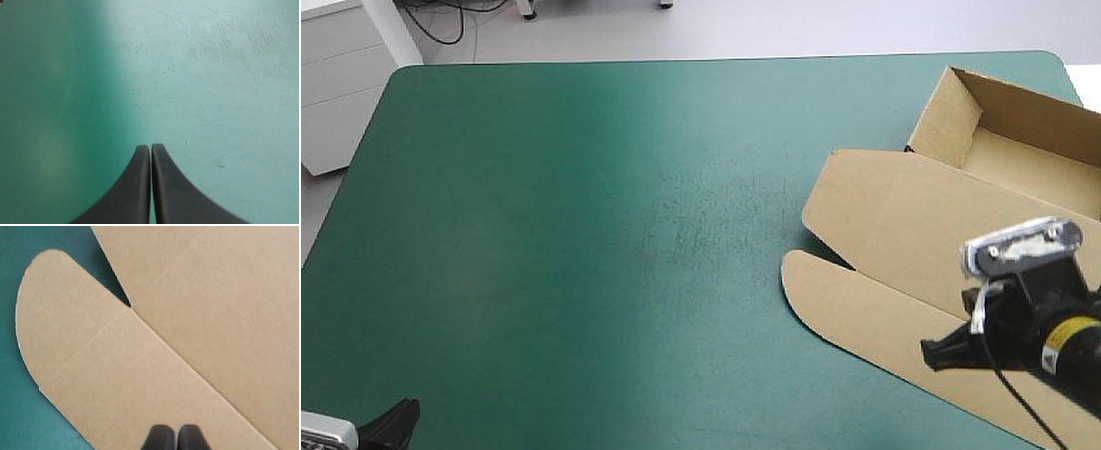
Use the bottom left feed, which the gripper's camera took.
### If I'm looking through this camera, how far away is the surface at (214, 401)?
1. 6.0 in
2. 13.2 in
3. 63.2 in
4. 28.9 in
2

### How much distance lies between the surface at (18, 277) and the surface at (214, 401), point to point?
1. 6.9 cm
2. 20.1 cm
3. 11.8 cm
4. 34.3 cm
2

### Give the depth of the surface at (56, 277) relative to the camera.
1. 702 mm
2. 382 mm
2

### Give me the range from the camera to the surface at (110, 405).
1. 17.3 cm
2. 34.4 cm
2

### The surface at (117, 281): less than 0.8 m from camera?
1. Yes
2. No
1

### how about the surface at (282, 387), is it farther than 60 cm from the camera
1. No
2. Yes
1

